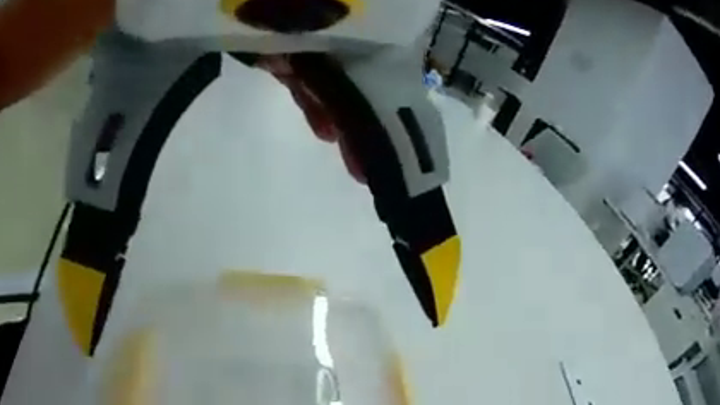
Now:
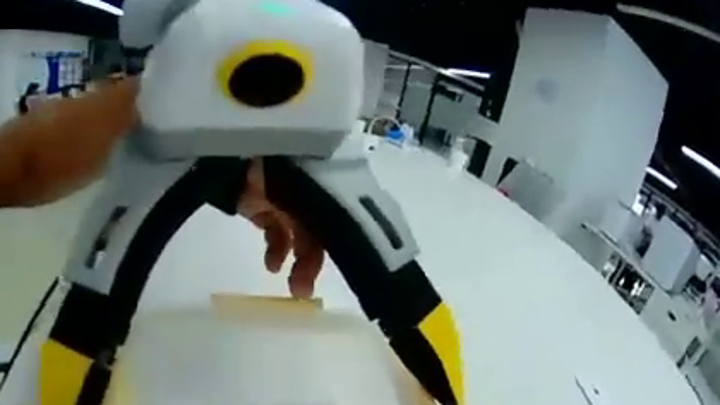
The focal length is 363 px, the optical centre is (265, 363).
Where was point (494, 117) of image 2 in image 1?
[529, 75]
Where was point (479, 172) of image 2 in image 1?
[504, 128]
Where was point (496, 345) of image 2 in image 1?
[482, 317]
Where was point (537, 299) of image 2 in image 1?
[537, 273]
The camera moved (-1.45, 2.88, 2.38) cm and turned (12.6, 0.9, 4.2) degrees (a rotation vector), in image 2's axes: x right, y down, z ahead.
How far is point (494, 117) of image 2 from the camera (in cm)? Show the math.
Same point in image 1: (529, 75)
Lens distortion: too large to triangulate
Depth by eye ≈ 224.8 cm
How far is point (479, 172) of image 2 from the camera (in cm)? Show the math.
Same point in image 1: (504, 128)
Lens distortion: too large to triangulate
Depth by eye ≈ 263.6 cm
